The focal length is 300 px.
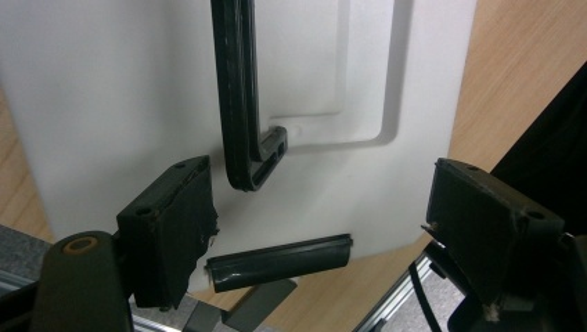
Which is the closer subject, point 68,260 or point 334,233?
point 68,260

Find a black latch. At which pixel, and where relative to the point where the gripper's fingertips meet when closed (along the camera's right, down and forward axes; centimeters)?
(277, 262), offset (-1.7, 3.6, 2.4)

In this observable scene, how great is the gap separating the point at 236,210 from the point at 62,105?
7.2 cm

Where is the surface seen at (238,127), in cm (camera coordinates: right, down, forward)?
(-1.3, -0.9, 7.2)

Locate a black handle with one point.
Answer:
(242,104)

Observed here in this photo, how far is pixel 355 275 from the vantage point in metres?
0.195

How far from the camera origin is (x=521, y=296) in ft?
0.237

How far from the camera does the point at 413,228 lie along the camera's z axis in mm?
159

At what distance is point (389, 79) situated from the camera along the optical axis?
13.1cm

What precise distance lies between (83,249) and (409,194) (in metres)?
0.135

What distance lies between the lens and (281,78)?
11.7cm

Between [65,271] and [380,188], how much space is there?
12.3 centimetres

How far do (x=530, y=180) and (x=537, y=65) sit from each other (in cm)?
14.7

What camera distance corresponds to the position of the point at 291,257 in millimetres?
138

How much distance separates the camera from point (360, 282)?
0.650 ft

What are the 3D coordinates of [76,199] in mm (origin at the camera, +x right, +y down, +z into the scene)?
(-75, 12, 104)

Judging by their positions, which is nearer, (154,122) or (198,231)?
(198,231)

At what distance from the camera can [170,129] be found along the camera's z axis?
103mm
